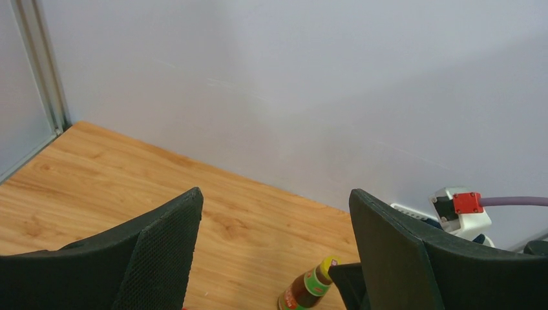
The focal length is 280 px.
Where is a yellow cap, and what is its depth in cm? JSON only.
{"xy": [333, 258], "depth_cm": 40.8}
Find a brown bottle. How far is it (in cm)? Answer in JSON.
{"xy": [305, 292], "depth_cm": 43.3}
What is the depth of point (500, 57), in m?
0.449
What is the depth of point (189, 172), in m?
0.665
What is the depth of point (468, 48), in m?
0.448
